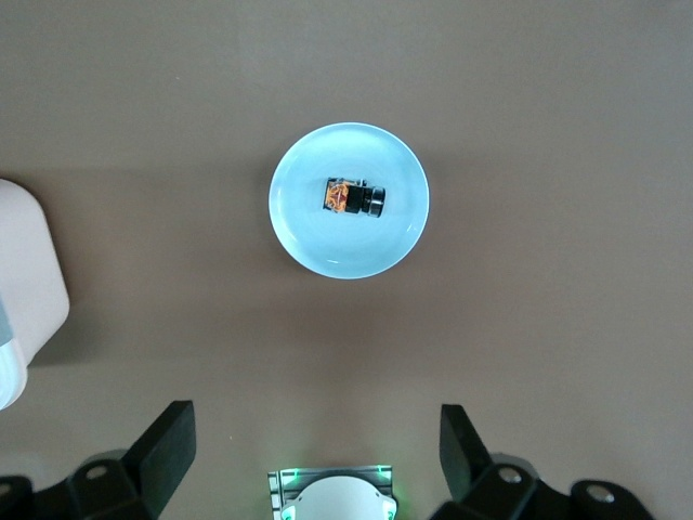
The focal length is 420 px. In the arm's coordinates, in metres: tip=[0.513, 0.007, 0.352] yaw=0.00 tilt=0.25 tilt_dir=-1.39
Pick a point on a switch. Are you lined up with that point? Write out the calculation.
Switch: pixel (352, 198)
Where the gripper would land: (323, 206)
Gap right in the image ≈ 0.033 m
Gap up in the image ≈ 0.014 m
Image right, in the arm's axes = (cos(yaw), sin(yaw)) = (cos(0.00), sin(0.00)) = (1.000, 0.000)
Image up, in the arm's axes = (-sin(yaw), cos(yaw)) = (0.000, 1.000)
Move = gap right × image right + gap up × image up = 0.033 × (1.000, 0.000) + 0.014 × (0.000, 1.000) = (0.033, 0.014) m
New position = tip + move = (0.513, 0.007) + (0.033, 0.014) = (0.546, 0.021) m
Length of the move = √(0.033² + 0.014²) = 0.036 m
Lined up (within 0.02 m)? 0.036 ≥ 0.02, so no
